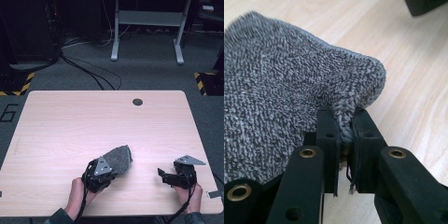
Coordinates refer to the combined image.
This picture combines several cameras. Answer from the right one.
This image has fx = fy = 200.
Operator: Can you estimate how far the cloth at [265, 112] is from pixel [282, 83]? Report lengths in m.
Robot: 0.029
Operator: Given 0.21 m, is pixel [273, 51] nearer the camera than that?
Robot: yes
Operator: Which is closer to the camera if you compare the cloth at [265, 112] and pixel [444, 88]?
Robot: cloth at [265, 112]
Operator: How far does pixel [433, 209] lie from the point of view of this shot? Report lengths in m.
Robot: 0.050
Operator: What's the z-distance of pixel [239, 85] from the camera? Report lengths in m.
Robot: 0.129
